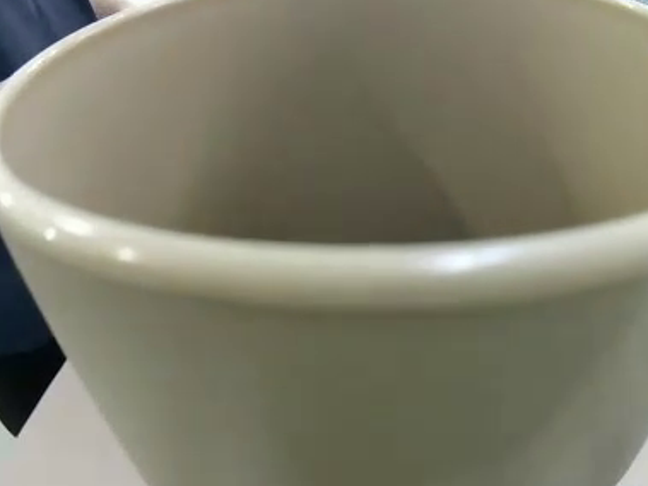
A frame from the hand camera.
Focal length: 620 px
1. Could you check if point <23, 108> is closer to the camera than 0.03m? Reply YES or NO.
NO
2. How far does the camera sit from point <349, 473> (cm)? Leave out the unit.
5
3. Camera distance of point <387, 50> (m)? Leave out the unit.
0.10
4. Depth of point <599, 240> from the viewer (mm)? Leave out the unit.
41
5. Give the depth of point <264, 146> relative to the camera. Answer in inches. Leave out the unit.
4
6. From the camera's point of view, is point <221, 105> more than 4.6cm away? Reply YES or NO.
YES
